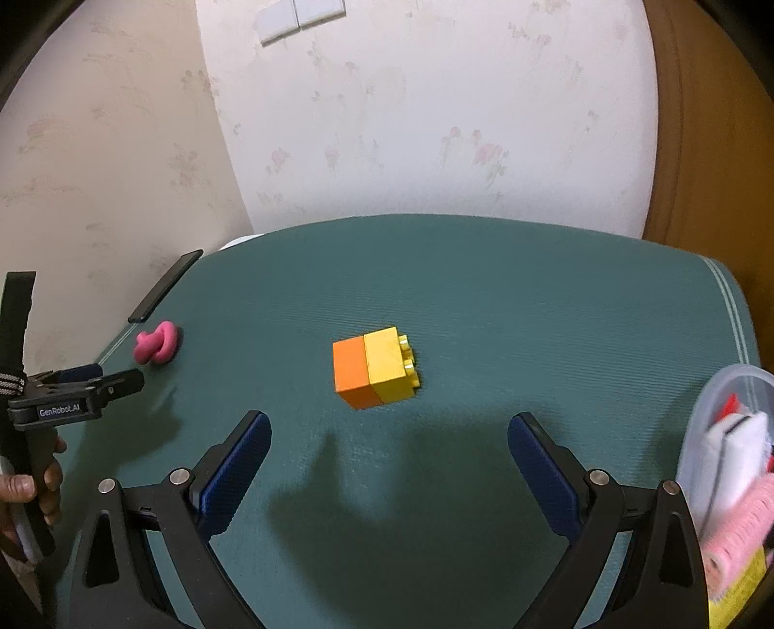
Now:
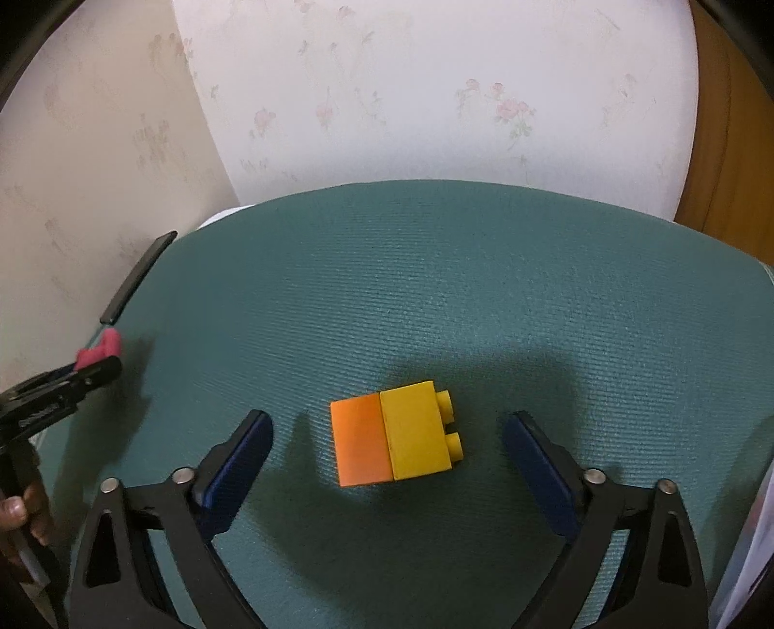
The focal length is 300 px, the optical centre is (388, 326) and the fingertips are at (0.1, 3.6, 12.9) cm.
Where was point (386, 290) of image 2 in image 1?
[383, 303]
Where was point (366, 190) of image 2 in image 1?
[365, 222]
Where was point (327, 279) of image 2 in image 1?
[332, 293]
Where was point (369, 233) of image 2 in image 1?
[368, 256]
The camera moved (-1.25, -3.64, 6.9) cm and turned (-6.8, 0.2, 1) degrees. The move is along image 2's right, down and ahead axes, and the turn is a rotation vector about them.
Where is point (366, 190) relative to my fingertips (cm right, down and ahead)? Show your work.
Same point in image 1: (365, 222)
Lens distortion: small
Without the rotation = (365, 222) rotated by (6.8, -0.2, -1) degrees = (361, 181)
Parallax in y = 181 - 190 = -9 px, too small to triangulate
Depth by eye ≈ 19.6 cm
Right of the camera ≈ -1.5 cm
Down from the camera ≈ -9.6 cm
From the fingertips = (right, down, depth) - fingertips = (-1.5, -9.6, 19.6) - (0.1, 3.6, 12.9) = (-1.6, -13.2, 6.7) cm
Between the fingers? no
